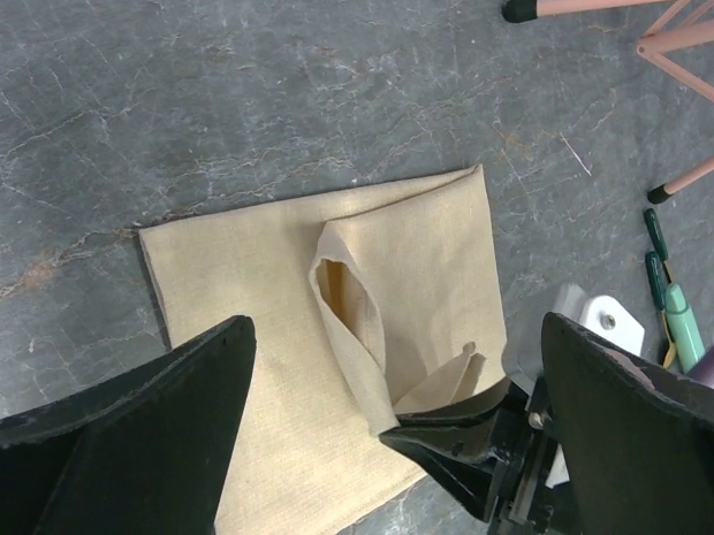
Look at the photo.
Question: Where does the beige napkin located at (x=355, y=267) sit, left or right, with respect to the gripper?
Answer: Left.

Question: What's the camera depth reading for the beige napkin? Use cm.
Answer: 34.5 cm.

